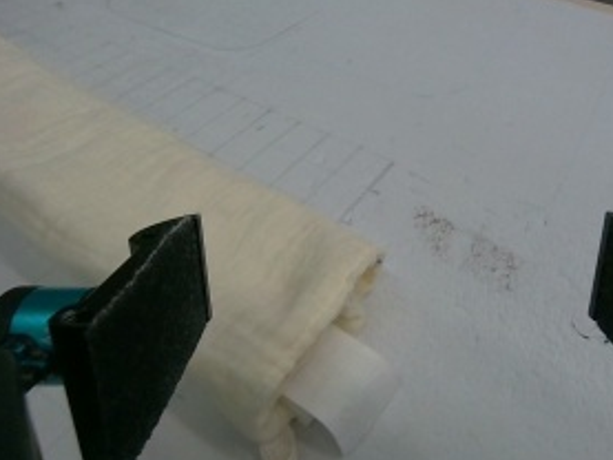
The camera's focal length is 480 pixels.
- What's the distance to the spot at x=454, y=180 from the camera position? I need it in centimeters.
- 22.6 centimeters
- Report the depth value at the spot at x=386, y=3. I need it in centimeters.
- 36.5 centimeters
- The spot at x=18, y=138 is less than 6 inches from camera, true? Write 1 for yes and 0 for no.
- 0
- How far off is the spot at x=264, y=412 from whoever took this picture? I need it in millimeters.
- 135 millimeters
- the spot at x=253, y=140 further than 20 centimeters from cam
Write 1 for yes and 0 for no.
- 1
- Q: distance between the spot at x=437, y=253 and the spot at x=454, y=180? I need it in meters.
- 0.048 meters
